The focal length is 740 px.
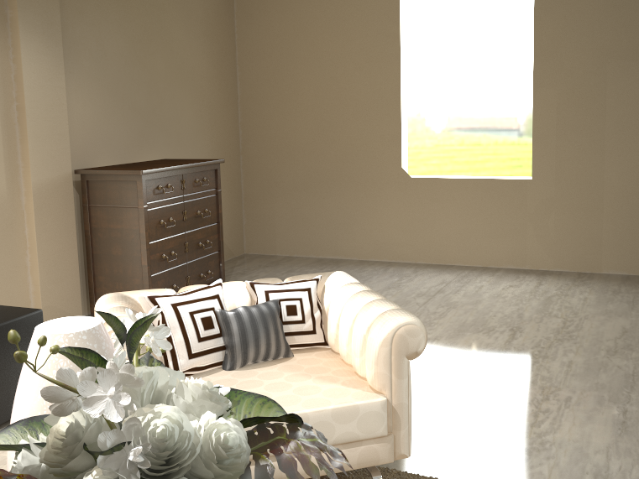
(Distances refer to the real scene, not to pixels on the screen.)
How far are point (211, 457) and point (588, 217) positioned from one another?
4196 millimetres

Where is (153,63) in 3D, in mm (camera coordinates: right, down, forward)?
(-1025, -1089, 4591)

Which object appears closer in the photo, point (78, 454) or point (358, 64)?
point (78, 454)

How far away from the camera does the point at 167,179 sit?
13.2 ft

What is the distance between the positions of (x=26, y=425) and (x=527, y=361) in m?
2.46

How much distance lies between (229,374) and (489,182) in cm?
324

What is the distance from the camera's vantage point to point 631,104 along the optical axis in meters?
4.53

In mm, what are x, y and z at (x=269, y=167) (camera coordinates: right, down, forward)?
(-371, -543, 5578)

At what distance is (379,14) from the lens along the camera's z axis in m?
5.05

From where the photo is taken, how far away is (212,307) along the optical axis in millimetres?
2199

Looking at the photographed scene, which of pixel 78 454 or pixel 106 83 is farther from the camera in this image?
pixel 106 83

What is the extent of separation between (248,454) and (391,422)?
98cm

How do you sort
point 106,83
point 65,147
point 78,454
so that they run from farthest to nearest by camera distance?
1. point 106,83
2. point 65,147
3. point 78,454

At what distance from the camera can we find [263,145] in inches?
219

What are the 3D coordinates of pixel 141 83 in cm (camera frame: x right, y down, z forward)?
(-107, -94, 449)

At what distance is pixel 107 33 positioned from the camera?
13.7 feet

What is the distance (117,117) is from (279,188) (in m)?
1.57

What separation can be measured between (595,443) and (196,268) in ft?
8.38

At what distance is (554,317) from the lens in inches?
151

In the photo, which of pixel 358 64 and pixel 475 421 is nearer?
pixel 475 421

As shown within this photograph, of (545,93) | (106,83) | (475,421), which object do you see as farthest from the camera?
(545,93)

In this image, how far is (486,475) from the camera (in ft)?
7.34

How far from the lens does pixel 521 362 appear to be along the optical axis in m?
3.18
